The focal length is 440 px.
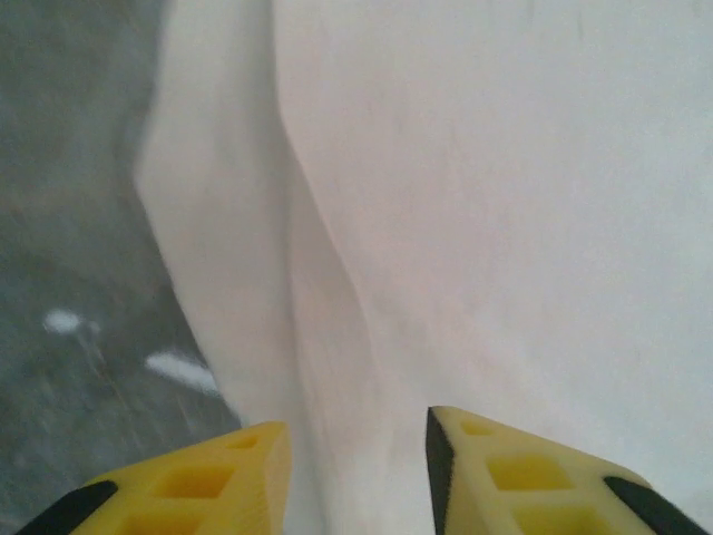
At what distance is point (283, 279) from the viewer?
0.457 ft

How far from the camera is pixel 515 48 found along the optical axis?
5.47 inches

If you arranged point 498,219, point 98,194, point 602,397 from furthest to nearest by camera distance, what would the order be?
point 602,397 → point 498,219 → point 98,194

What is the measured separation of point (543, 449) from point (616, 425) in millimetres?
140

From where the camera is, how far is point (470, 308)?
15.4 cm

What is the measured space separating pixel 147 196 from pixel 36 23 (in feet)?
0.164

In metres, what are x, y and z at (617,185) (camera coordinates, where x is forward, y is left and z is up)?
(0.156, -0.096, 0.030)

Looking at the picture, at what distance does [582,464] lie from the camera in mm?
64

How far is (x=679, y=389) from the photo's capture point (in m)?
0.182

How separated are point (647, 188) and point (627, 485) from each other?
0.446 feet

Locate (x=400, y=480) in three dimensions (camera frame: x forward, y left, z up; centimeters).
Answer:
(16.3, -1.9, -8.0)

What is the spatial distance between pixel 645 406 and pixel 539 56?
0.145 m

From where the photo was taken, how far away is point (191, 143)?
0.413ft

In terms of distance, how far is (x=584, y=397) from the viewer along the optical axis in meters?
0.172

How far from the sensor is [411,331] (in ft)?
0.498

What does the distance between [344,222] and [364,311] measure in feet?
0.101

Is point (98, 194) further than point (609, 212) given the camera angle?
No

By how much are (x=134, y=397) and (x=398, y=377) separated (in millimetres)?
87

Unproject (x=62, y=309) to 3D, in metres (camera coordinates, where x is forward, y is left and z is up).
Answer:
(0.128, 0.085, -0.012)

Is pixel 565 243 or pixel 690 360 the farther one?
pixel 690 360

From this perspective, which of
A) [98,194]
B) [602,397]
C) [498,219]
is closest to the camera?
[98,194]

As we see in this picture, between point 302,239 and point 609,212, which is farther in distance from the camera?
point 609,212

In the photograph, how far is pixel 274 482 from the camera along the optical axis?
0.077 metres
